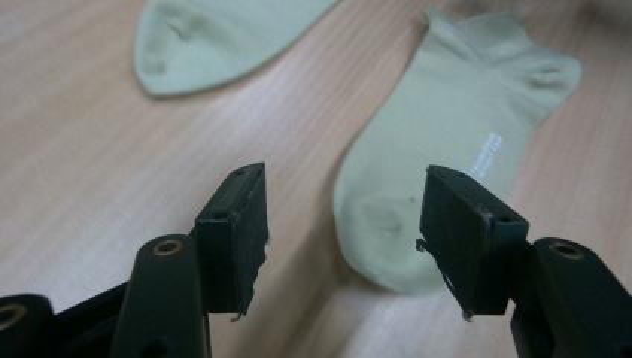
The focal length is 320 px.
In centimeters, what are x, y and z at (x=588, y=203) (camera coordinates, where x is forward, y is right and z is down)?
(16.8, 14.2, 1.3)

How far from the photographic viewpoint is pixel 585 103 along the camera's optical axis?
19.4 cm

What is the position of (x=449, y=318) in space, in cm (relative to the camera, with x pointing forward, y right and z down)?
(13.8, 5.7, 5.9)

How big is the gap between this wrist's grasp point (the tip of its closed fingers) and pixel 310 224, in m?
0.036

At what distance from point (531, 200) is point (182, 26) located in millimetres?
206

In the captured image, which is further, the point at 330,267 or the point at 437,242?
the point at 330,267

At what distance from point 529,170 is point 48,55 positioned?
25.1 centimetres

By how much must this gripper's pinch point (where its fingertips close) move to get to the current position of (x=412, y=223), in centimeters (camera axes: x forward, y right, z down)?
(3.5, 3.4, 1.3)

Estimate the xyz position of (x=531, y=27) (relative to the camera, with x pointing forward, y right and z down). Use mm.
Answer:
(213, 143, -101)

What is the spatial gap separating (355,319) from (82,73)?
0.561ft

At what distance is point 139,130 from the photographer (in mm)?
150

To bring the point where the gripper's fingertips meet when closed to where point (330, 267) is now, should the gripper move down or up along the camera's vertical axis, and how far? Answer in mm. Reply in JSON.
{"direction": "down", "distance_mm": 30}

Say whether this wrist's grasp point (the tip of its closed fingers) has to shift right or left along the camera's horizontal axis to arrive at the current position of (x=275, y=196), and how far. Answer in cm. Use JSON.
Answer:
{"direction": "left", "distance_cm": 2.8}

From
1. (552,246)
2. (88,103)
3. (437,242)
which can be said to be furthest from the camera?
(88,103)

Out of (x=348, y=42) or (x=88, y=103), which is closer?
(x=88, y=103)

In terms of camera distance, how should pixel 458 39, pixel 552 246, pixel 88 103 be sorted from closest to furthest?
1. pixel 552 246
2. pixel 88 103
3. pixel 458 39

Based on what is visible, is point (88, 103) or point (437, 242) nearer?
point (437, 242)

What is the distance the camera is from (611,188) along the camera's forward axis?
0.173 meters

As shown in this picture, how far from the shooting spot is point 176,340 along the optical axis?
46 mm

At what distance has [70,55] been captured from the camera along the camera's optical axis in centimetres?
15.9

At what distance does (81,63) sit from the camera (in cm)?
15.8

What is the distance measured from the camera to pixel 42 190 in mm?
134

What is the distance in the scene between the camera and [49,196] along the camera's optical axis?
0.134 meters

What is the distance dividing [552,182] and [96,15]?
0.843 ft

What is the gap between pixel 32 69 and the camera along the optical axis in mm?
153

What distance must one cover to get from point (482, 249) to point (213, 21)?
0.176 meters

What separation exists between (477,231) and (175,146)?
13.0cm
